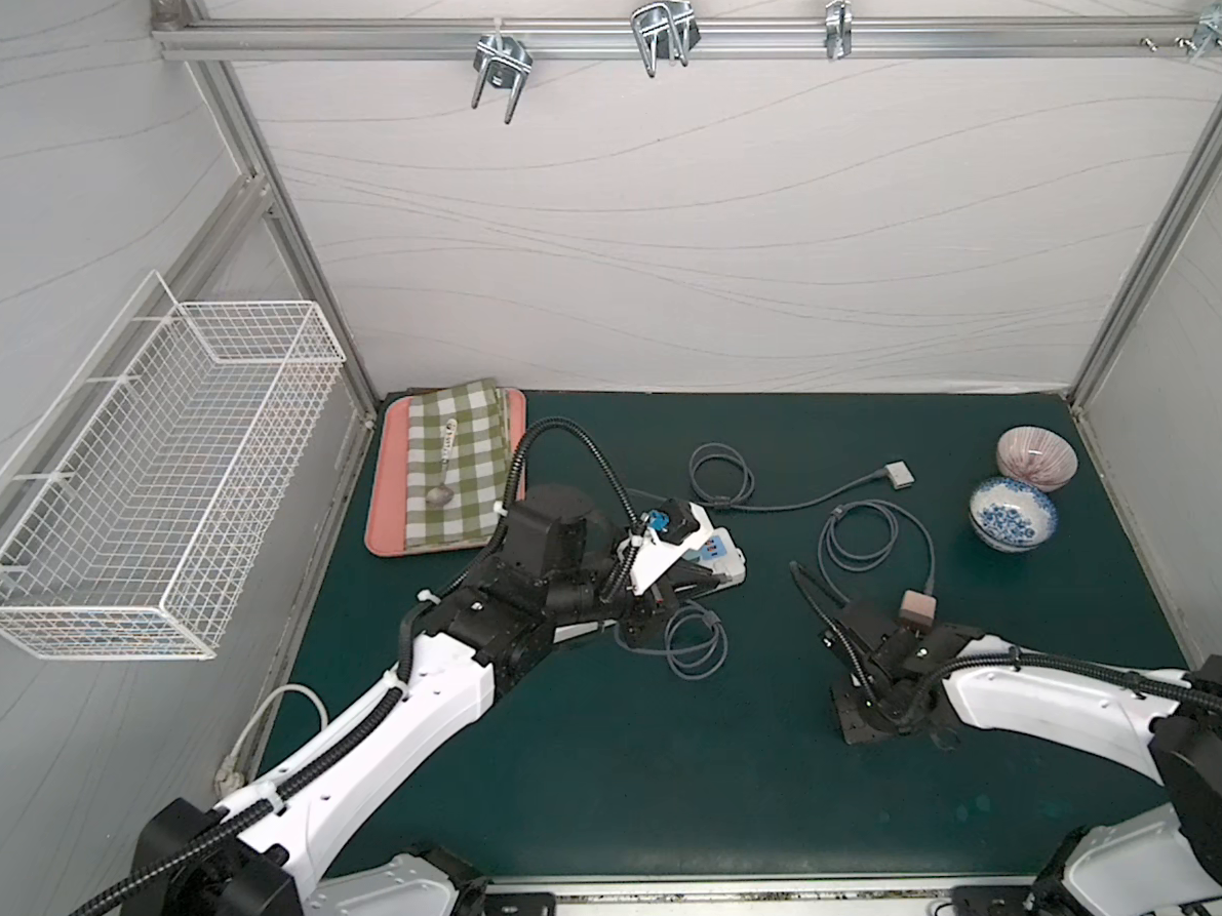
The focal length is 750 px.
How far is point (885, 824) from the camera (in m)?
0.824
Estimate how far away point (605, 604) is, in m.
0.665
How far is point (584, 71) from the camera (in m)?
0.857
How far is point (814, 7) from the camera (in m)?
0.816
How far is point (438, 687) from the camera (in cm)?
52.2
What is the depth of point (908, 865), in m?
0.798
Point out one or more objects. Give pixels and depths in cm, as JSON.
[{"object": "grey cable on teal charger", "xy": [721, 475], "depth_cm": 111.7}, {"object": "white colourful power strip", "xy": [720, 554], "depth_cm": 101.5}, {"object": "grey cable on front charger", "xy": [696, 636], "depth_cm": 95.6}, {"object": "silver mp3 player", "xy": [901, 476], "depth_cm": 111.8}, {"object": "blue patterned bowl", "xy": [1012, 516], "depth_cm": 107.2}, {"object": "metal crossbar", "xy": [179, 29], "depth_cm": 77.8}]
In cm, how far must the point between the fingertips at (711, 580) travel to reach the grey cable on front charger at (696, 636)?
22.5
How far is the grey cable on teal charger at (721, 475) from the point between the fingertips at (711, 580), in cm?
37.6
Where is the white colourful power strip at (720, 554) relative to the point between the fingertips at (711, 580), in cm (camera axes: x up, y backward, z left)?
-0.5, -25.9, -1.7
